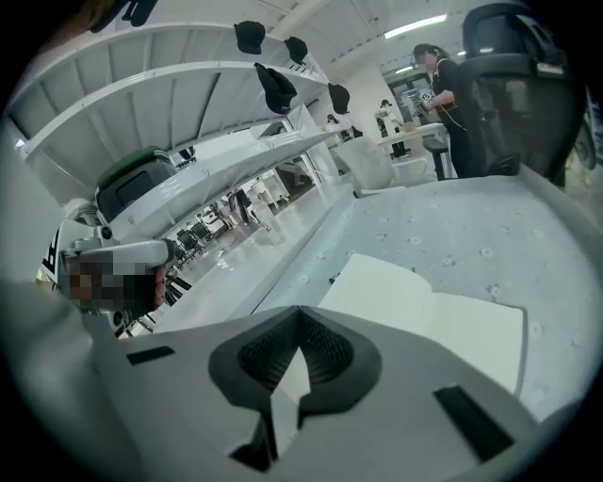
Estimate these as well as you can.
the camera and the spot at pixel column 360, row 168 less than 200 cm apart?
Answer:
yes
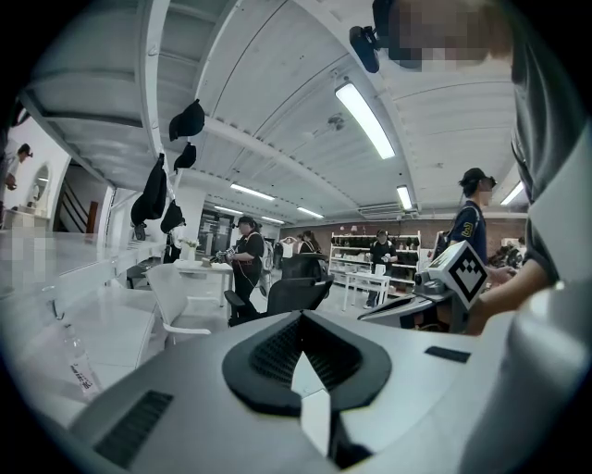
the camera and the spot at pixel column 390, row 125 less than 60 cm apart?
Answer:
no
